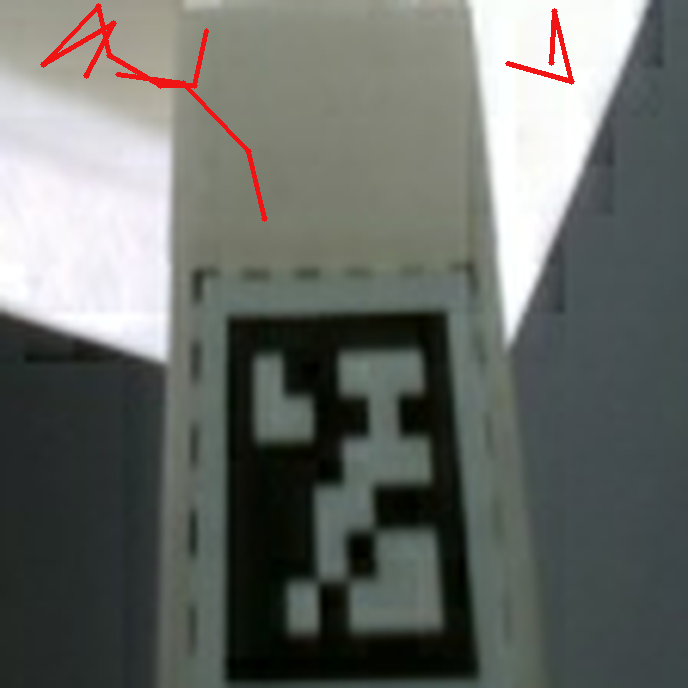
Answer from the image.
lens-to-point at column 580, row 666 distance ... 9.7 inches.
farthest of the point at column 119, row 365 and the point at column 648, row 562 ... The point at column 648, row 562.
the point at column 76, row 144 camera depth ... 5.5 inches.
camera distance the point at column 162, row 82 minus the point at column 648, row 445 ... -2.8 inches.
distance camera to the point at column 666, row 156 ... 7.3 inches.
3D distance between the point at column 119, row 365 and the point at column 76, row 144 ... 2.1 inches.
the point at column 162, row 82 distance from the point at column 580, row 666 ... 5.9 inches.
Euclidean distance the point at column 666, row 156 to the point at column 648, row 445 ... 1.8 inches.
